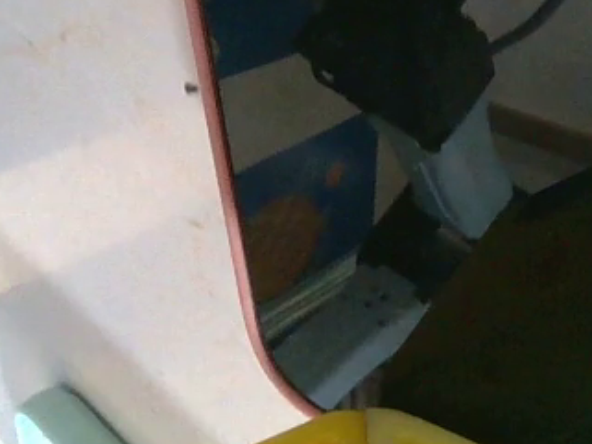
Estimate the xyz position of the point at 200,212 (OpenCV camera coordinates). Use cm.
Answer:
(-1.6, -0.2, 12.2)

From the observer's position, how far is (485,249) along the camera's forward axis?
3.18 inches

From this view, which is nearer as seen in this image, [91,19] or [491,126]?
[491,126]

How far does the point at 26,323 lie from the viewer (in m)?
0.203

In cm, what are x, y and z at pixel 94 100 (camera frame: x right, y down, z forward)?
(-3.6, -2.2, 13.3)

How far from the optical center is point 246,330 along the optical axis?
12.5 centimetres

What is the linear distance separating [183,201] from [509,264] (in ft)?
0.208

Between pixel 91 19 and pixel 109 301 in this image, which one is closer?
pixel 91 19

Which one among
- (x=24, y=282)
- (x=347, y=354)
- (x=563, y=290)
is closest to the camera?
(x=563, y=290)

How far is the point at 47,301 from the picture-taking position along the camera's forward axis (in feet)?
0.612

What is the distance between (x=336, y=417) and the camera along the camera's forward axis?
0.088 meters

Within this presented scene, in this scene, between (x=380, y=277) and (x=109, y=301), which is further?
(x=109, y=301)

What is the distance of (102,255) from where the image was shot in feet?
0.507

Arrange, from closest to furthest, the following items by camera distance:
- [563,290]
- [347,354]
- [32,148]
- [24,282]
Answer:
1. [563,290]
2. [347,354]
3. [32,148]
4. [24,282]

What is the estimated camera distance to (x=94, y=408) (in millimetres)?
191

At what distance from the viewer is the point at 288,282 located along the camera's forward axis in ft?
0.334

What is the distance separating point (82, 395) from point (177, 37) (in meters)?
0.118

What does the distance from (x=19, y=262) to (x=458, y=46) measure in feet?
0.482

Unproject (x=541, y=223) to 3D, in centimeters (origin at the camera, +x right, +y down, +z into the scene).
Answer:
(2.6, 0.0, 7.5)

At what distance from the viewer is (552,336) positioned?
7.6 cm

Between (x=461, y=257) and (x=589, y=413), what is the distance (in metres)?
0.022

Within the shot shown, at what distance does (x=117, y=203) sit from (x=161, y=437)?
58mm
